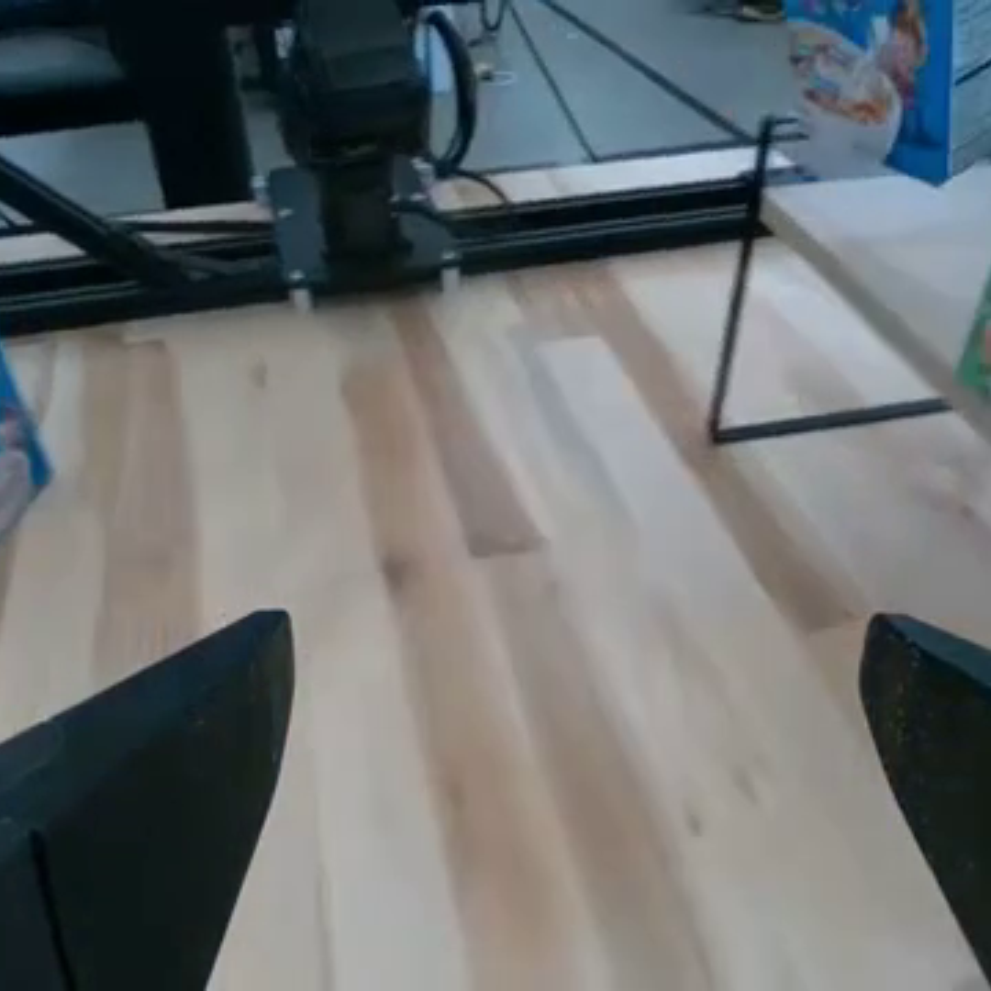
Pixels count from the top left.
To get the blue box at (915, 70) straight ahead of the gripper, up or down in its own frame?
up
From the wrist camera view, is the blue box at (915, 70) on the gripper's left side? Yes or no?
no
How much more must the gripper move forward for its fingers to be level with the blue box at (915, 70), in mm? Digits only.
222
